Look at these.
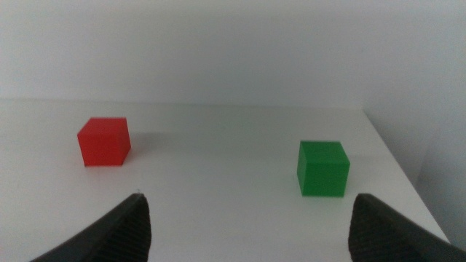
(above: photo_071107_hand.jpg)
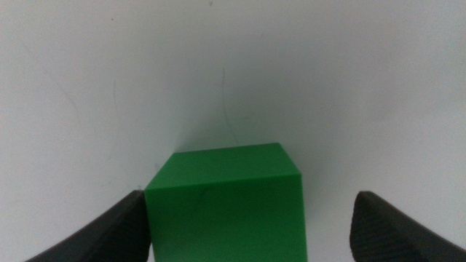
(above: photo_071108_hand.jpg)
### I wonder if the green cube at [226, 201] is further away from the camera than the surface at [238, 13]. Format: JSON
{"result": false}

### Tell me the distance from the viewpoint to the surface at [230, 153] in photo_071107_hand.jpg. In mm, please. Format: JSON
{"result_mm": 486}

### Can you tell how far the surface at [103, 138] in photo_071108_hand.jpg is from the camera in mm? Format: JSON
{"result_mm": 145}

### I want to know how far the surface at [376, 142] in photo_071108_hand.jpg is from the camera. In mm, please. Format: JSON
{"result_mm": 145}

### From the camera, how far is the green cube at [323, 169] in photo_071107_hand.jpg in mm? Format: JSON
{"result_mm": 375}

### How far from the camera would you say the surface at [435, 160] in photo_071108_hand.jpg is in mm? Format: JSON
{"result_mm": 146}

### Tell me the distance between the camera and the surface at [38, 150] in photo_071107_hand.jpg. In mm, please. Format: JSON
{"result_mm": 489}

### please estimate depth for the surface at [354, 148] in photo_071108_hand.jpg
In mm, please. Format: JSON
{"result_mm": 145}

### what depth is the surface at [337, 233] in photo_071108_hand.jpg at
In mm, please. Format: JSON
{"result_mm": 151}

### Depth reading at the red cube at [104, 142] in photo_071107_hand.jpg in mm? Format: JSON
{"result_mm": 434}

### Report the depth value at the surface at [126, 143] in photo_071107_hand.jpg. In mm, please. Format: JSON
{"result_mm": 470}

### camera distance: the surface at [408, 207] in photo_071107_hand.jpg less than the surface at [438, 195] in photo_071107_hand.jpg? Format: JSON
{"result": true}

